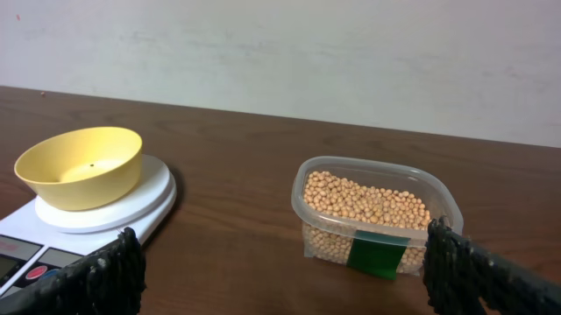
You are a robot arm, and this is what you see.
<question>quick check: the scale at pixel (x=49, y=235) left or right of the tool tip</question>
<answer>Left</answer>
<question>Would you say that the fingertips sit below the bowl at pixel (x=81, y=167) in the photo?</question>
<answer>Yes</answer>
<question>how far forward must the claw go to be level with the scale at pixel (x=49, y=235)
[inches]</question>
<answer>5.8 in</answer>
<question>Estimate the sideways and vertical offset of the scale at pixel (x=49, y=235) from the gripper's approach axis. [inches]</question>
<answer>Left by 9.0 in / down by 4.6 in</answer>
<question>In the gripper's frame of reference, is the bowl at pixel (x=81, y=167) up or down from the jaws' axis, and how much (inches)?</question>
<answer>Down by 3.2 in</answer>
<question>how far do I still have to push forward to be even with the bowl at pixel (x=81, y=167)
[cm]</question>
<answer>22.5 cm</answer>
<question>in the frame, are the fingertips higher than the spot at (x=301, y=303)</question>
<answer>Yes</answer>
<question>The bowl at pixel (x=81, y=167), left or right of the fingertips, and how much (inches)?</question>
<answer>Left by 9.3 in</answer>
